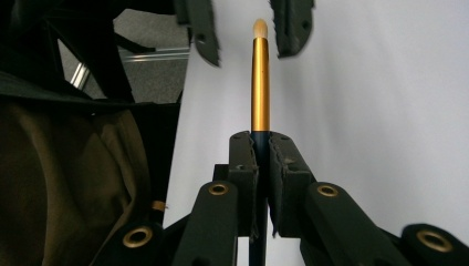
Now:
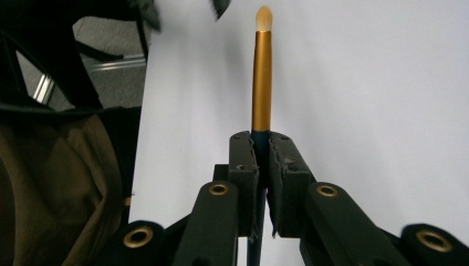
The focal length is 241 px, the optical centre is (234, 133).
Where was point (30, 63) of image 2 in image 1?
[69, 52]
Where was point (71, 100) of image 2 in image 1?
[104, 91]
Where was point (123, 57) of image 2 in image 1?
[155, 49]
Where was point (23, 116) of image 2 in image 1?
[60, 108]
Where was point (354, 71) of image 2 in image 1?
[425, 86]
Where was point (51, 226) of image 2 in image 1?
[80, 227]
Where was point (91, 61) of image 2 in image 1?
[125, 52]
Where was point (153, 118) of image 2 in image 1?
[191, 122]
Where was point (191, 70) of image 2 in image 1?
[235, 72]
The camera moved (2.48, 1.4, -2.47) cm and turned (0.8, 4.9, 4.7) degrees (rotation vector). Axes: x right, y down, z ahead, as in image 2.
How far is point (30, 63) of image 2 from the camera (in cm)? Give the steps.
In image 1: (69, 52)
Lens distortion: small
Without the rotation = (69, 52) rotated by (-0.8, -4.9, -4.7) degrees = (31, 66)
Shift in y = 66 − 63 = 3 px, too small to triangulate
Estimated depth ≈ 121.6 cm
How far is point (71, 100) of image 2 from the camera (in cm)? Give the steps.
In image 1: (104, 91)
Lens distortion: small
Without the rotation = (104, 91) rotated by (-0.8, -4.9, -4.7) degrees = (73, 105)
Shift in y = 105 − 100 = 5 px, too small to triangulate
Estimated depth ≈ 50.1 cm
